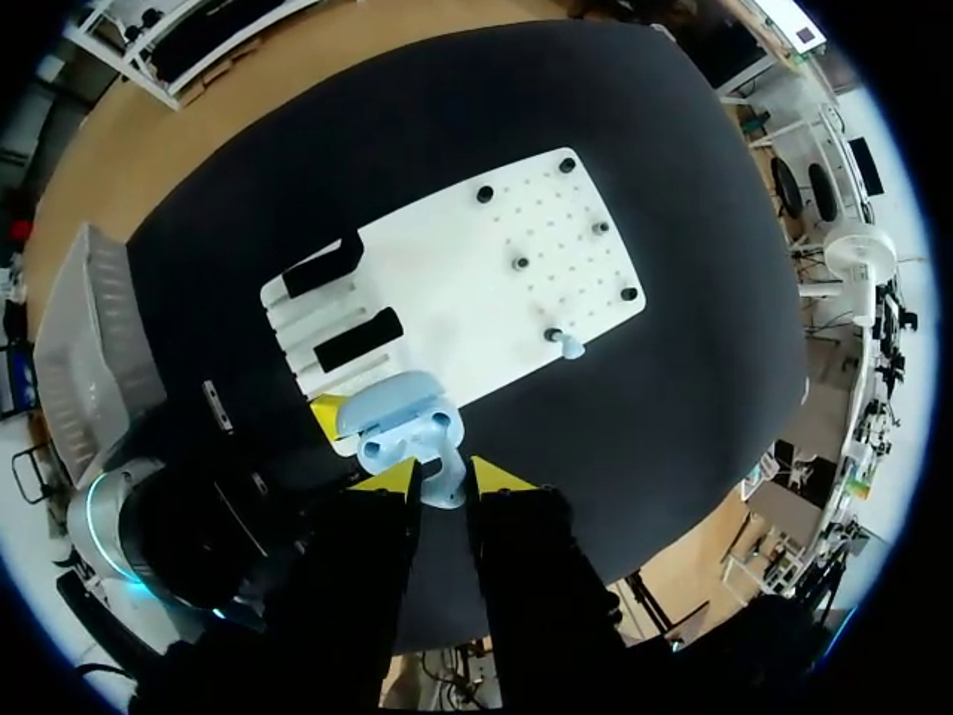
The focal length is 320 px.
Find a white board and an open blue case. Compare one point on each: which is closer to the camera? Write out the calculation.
White board: pixel (477, 267), depth: about 23.3 cm
Open blue case: pixel (390, 416), depth: about 12.8 cm
Comparison: 12.8 < 23.3
Closer: open blue case
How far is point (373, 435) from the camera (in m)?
0.127
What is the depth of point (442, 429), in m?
0.123
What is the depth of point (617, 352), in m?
0.255
